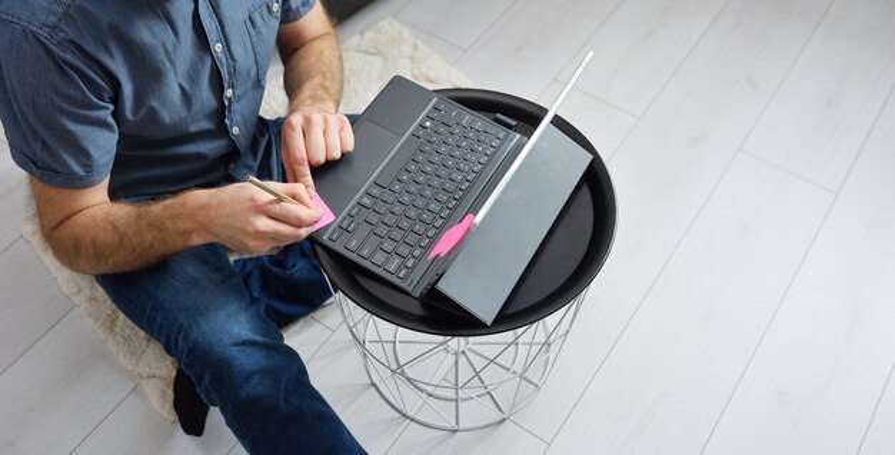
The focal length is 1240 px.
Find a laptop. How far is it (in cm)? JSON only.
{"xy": [415, 180], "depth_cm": 160.4}
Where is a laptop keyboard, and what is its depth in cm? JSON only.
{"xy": [419, 189], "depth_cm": 159.6}
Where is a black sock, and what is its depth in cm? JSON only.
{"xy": [189, 405], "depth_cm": 185.0}
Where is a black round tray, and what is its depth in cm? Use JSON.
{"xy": [544, 269], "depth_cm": 158.8}
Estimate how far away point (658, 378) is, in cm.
198.4
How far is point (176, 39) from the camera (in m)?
1.548
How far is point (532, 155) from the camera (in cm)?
161.4
